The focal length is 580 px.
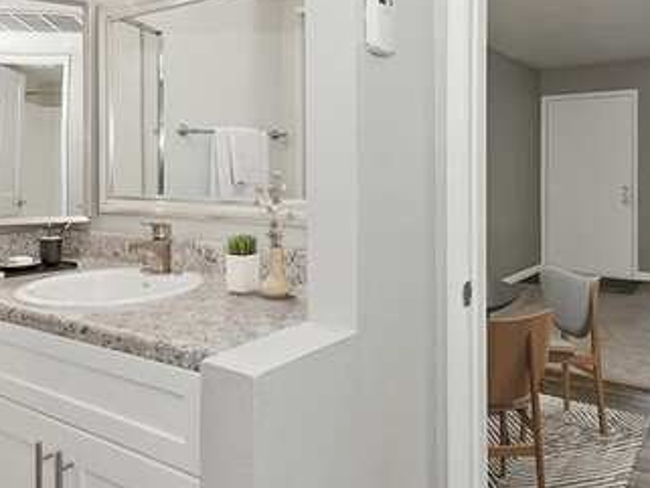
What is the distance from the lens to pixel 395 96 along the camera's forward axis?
3.80 ft

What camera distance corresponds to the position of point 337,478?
1.10 m

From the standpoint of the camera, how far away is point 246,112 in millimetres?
1836

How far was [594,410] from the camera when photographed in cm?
298

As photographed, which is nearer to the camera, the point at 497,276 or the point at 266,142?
the point at 266,142

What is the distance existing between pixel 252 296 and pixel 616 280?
5.84 m

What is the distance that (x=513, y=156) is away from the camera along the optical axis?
5.93 m

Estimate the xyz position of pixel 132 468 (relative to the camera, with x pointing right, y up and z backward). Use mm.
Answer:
(-374, -430, -1177)

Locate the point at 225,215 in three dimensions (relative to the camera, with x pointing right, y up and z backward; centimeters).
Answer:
(-32, 10, -187)

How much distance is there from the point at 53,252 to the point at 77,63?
2.38 feet

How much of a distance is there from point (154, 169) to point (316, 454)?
4.34 feet

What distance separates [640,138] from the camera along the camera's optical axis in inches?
239

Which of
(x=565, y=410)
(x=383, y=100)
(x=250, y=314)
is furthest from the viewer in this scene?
(x=565, y=410)

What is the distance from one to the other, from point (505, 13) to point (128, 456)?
407 cm

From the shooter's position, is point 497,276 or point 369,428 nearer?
point 369,428

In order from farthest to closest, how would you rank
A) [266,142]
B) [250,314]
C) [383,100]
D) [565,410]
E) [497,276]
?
[497,276] → [565,410] → [266,142] → [250,314] → [383,100]

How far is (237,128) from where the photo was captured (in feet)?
6.09

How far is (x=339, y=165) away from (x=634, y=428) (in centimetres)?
241

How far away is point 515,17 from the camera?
427 cm

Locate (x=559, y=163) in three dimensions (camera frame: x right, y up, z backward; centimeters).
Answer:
(269, 95, -652)

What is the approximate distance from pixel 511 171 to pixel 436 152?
16.0ft

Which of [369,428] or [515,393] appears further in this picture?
[515,393]

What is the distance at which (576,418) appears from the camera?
9.47ft
